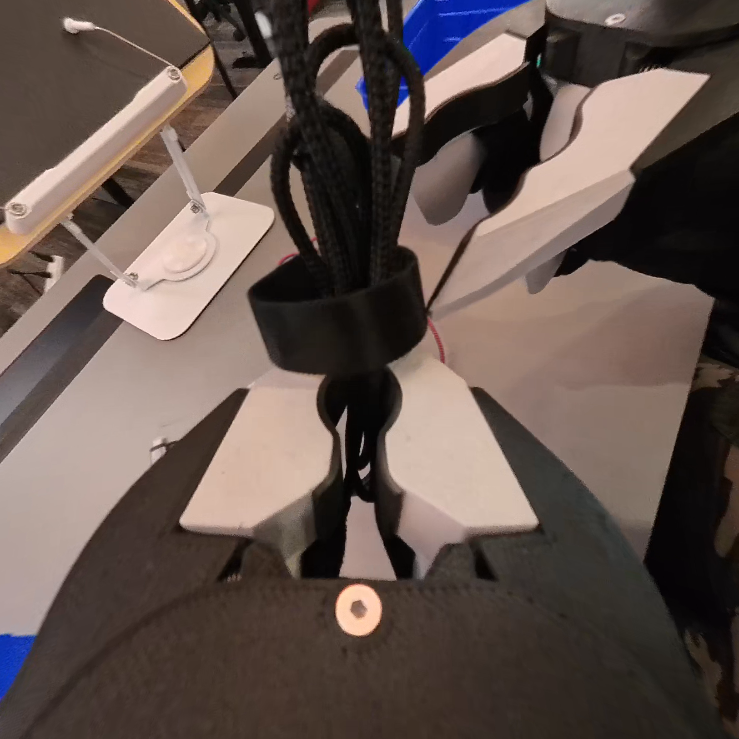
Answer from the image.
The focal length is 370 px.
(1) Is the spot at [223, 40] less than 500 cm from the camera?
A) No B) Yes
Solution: B
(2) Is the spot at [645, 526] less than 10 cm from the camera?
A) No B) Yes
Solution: A
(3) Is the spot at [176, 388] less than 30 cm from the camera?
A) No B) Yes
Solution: A
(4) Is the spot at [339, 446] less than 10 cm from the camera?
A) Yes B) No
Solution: A
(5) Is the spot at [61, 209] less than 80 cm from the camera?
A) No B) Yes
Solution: B
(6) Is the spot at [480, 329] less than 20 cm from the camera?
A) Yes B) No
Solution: B
